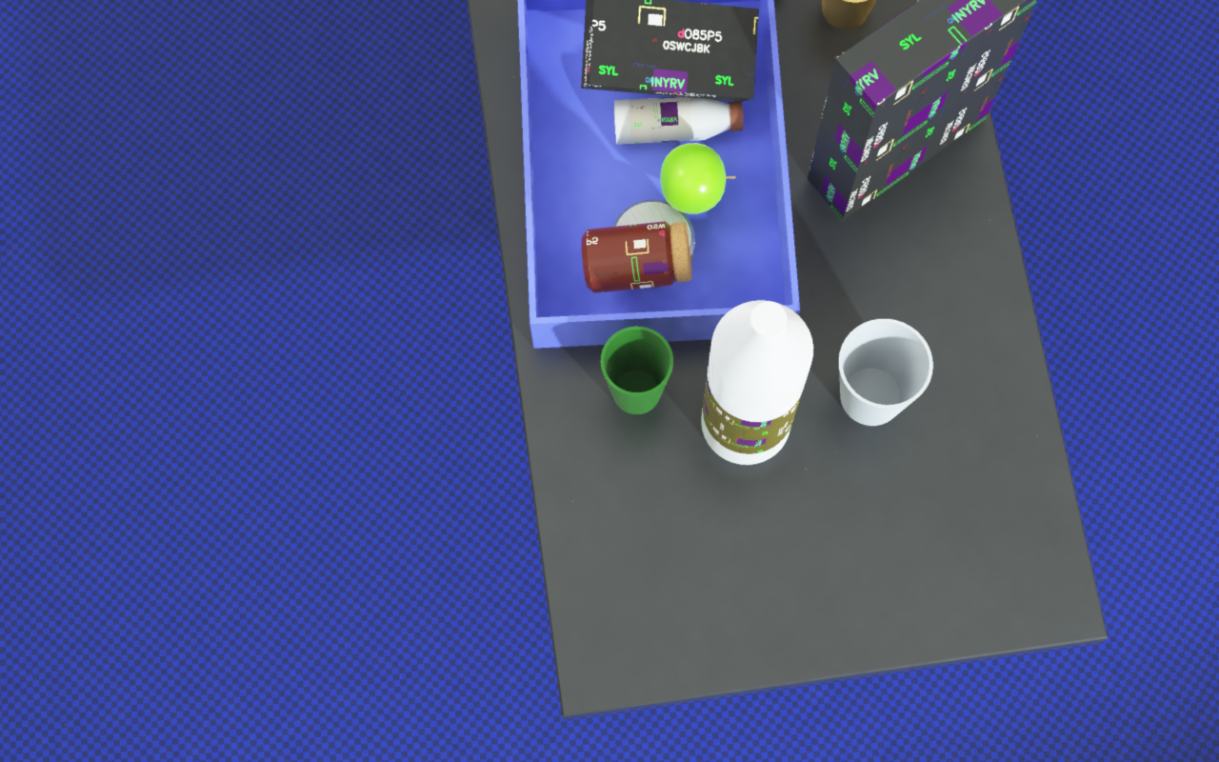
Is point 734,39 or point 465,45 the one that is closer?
point 734,39

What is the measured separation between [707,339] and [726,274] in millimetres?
71

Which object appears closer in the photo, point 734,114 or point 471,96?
point 734,114

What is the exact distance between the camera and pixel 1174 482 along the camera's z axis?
2379mm

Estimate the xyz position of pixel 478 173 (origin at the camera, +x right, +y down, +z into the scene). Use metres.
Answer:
(-0.182, -0.289, 2.519)

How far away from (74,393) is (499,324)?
0.578 metres

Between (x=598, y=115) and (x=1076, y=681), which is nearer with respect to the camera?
(x=598, y=115)

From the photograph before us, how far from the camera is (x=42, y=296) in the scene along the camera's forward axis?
247.3 cm

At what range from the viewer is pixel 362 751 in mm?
2288

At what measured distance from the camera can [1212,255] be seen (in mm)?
2471

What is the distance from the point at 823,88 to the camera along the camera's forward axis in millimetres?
1890

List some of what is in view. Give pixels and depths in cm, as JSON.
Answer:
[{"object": "cup", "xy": [882, 370], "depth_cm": 179.5}]

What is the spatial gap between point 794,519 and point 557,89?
51.6cm

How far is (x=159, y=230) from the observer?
2.499 m

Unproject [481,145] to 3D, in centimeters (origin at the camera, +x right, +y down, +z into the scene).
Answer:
(-17.9, -33.0, 253.2)

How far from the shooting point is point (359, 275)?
97.51 inches

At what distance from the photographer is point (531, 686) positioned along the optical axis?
231.0cm

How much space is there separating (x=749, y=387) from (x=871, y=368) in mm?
289
